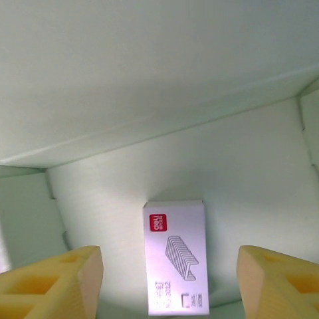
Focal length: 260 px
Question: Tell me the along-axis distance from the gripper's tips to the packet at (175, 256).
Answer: 0.025 m

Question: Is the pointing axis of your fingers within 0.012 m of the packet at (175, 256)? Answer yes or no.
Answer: no

